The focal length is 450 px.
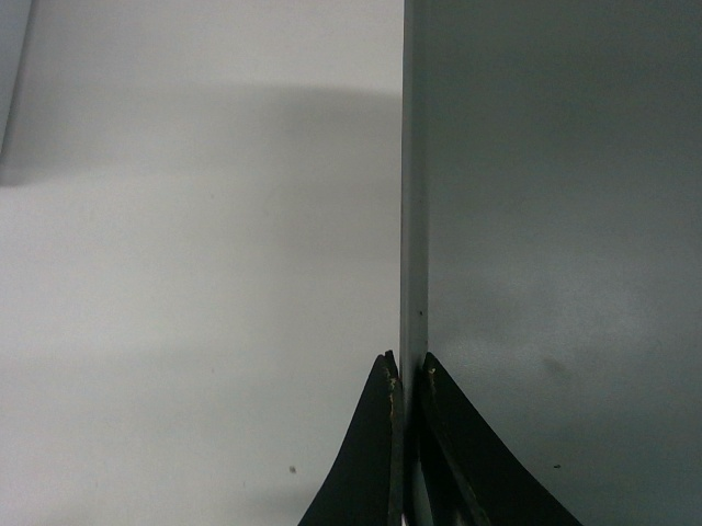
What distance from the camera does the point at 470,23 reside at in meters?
0.127

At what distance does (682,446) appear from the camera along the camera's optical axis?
106mm

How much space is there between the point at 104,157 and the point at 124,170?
1.5 cm

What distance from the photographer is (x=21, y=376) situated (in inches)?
8.65

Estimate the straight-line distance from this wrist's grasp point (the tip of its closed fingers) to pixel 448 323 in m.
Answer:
0.019

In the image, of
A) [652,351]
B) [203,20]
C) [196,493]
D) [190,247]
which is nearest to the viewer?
[652,351]

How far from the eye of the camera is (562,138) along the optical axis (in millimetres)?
122

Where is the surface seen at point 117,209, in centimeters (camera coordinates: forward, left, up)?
(25.1, 13.9, 3.6)

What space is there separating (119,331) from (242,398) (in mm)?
74

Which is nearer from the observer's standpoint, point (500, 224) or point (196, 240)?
point (500, 224)

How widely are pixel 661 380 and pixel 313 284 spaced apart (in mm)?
173

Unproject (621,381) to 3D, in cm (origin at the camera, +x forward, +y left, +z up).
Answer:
(10.9, -6.4, -2.7)

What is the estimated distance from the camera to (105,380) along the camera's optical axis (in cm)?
22.4

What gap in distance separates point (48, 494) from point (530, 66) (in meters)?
0.264

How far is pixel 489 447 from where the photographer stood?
0.071 metres

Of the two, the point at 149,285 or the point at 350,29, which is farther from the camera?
the point at 350,29

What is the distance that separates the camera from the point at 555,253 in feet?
0.376

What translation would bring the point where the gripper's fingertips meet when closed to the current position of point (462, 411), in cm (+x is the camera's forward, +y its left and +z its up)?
(-2.1, -0.9, -0.2)

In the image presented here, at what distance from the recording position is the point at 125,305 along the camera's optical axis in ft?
0.772

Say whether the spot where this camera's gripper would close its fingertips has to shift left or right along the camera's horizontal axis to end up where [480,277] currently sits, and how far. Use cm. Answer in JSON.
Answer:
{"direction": "right", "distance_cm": 2.1}

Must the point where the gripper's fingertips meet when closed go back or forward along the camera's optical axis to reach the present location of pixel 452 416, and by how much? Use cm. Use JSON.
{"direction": "back", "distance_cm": 2.3}

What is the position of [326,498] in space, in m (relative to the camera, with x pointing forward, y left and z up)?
(0.062, 0.005, -0.032)

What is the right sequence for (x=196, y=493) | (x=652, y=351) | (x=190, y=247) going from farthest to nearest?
(x=190, y=247), (x=196, y=493), (x=652, y=351)

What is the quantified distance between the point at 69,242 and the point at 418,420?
9.21 inches

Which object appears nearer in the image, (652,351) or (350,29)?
(652,351)

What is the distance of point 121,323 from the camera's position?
23.2 centimetres
